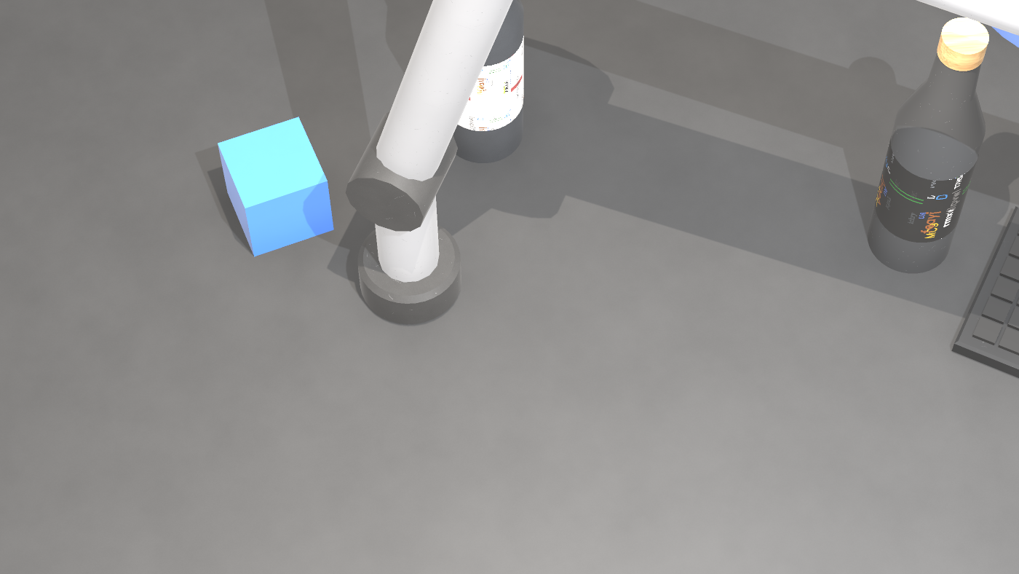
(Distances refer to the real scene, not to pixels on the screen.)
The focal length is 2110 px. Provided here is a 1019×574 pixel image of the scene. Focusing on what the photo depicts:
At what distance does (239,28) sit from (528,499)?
0.465 meters

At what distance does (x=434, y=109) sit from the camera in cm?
129.2

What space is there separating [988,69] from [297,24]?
1.754 ft

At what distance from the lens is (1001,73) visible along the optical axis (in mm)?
1618

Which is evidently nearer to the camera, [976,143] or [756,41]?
[976,143]

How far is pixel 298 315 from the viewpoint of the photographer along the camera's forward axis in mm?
1503

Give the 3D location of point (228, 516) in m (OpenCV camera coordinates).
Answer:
(-0.188, 0.154, 1.418)

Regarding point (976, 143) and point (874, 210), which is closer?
point (976, 143)

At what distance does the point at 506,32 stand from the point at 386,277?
0.623ft

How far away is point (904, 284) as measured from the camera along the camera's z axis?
1.515 m

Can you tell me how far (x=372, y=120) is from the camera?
1.596 metres

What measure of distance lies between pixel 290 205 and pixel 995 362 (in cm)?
50.6

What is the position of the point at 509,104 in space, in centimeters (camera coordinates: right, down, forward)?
(0.0, -13.2, 152.6)

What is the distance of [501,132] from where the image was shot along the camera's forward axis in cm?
154.7

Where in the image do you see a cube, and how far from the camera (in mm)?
(276, 186), 1489 mm

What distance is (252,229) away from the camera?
1503 millimetres

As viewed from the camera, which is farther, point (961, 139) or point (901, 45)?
point (901, 45)

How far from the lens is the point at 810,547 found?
4.607ft
